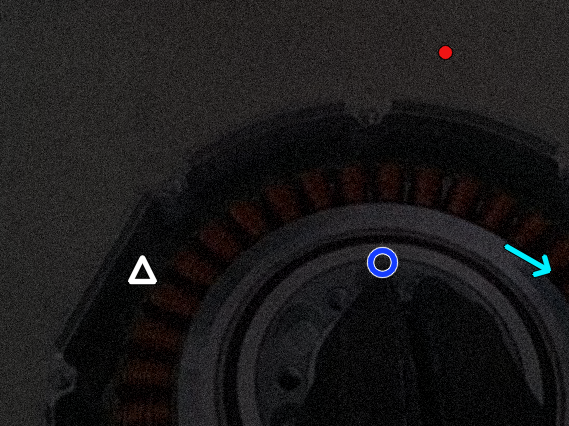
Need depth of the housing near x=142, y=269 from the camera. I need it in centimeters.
~12.7 cm.
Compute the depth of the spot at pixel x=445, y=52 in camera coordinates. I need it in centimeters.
~17.3 cm.
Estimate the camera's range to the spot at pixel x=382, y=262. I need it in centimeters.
~12.3 cm.
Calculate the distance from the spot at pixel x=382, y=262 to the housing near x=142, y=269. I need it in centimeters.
~3.7 cm.
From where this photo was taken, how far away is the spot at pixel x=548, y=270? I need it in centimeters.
~12.1 cm.
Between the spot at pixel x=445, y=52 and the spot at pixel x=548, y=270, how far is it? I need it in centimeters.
~6.7 cm.
